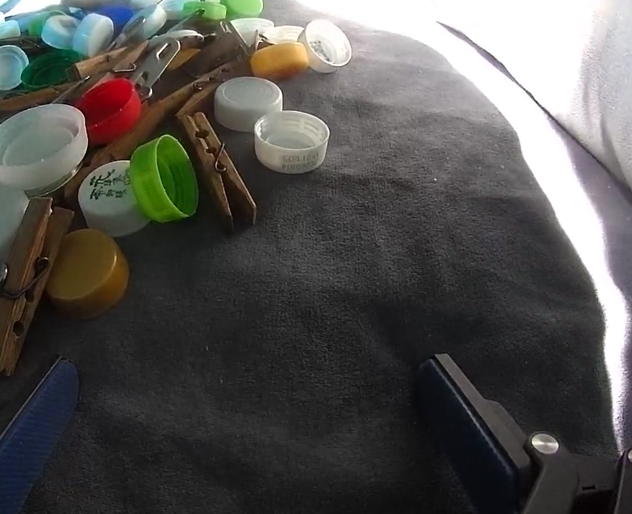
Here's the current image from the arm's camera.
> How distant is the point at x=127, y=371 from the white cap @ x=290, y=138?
10.7 centimetres.
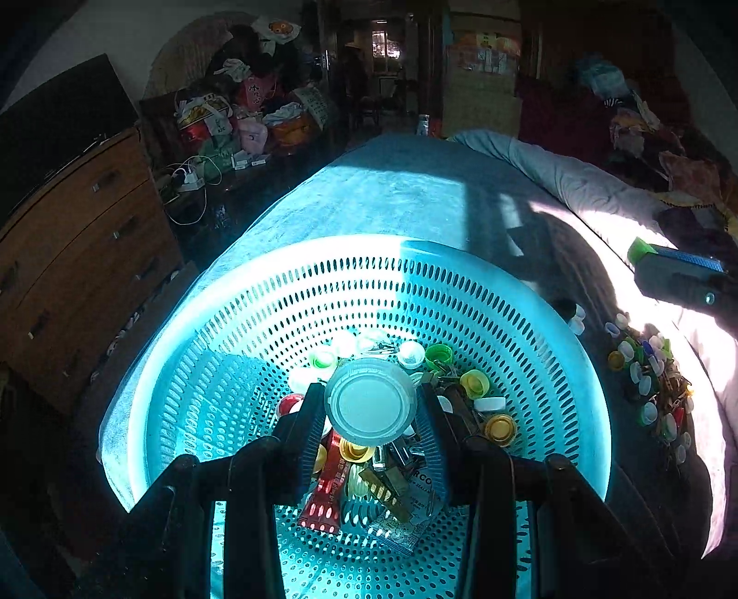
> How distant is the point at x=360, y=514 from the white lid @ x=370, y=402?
15.2 centimetres.
